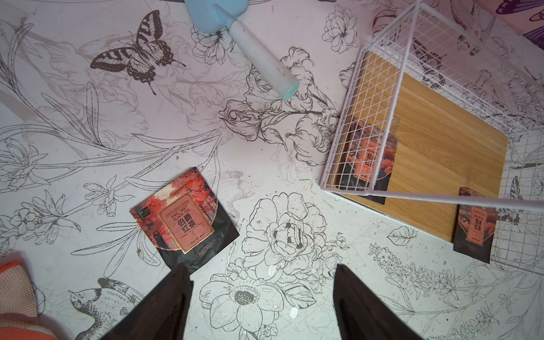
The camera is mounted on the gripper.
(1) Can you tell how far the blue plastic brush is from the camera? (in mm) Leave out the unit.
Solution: 221
